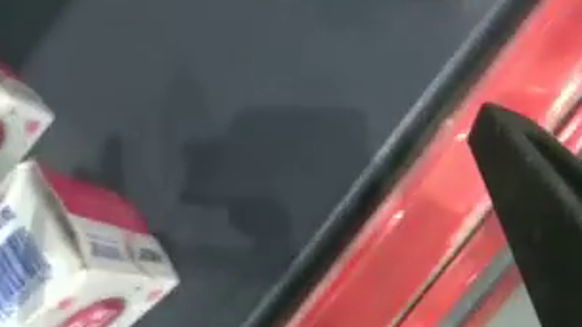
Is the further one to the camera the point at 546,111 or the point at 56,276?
the point at 546,111

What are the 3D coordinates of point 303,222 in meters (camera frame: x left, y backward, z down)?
(-0.004, -0.213, 0.020)

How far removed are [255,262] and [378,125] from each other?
0.061 m

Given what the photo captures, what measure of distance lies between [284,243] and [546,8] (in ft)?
0.364

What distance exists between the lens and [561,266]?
4.14 inches

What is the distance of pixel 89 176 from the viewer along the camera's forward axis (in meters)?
0.244

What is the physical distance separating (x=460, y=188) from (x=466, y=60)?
1.71 inches

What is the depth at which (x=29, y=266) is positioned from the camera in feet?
0.556

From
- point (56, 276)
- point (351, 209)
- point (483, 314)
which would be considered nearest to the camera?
point (56, 276)

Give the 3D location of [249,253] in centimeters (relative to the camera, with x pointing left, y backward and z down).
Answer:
(1.4, -21.7, 3.1)

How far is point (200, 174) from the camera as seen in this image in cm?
22.9

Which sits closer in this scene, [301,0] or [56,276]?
[56,276]

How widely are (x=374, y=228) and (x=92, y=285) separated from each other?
0.092 metres

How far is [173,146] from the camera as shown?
0.235m

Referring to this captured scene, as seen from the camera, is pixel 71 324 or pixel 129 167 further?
pixel 129 167

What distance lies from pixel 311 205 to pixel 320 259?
0.018 m

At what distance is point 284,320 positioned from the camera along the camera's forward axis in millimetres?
211

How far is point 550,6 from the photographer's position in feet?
0.695

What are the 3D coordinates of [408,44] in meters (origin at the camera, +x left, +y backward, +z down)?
(-0.038, -0.217, -0.040)

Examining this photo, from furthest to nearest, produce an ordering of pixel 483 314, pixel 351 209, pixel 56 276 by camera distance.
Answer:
pixel 483 314 → pixel 351 209 → pixel 56 276

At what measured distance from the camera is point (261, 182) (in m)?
0.221

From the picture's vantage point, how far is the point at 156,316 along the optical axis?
221 millimetres

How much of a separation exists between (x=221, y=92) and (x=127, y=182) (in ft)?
0.166
